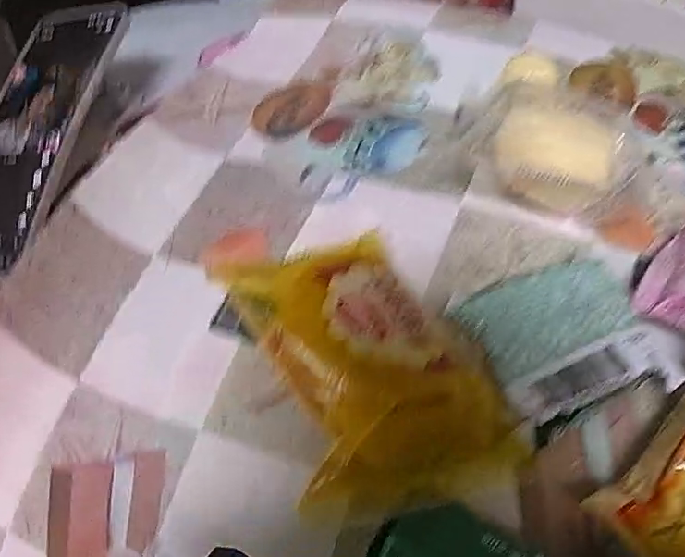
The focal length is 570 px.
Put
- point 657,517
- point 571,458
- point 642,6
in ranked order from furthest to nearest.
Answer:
1. point 642,6
2. point 571,458
3. point 657,517

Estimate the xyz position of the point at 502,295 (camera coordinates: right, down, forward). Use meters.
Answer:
(0.054, 0.005, 0.188)

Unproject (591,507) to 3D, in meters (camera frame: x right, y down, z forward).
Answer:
(0.072, 0.067, 0.146)

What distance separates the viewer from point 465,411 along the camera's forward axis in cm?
15.3

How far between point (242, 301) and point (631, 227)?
0.174 meters

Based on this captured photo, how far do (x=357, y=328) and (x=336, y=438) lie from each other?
0.031 m

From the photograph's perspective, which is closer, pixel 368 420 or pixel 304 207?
pixel 368 420

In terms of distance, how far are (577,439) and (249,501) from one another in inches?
4.57

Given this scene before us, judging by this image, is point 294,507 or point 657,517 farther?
point 294,507

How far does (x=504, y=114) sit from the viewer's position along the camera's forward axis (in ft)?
0.755

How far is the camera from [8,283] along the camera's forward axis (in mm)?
209

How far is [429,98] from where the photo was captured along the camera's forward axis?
30.0 centimetres

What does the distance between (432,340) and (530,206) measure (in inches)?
4.50

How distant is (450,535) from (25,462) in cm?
16.6

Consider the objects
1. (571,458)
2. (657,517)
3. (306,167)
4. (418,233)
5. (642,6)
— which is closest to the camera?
(657,517)

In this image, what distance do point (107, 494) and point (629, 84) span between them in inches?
13.07

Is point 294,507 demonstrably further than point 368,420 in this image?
Yes

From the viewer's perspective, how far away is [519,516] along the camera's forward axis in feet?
0.541

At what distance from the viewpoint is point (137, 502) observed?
18.6 centimetres

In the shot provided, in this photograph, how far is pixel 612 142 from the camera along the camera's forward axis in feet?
0.705

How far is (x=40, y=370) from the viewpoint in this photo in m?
0.212

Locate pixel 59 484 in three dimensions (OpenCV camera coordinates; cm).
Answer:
(-11.4, 7.0, 19.0)

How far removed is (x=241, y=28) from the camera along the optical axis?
384 millimetres
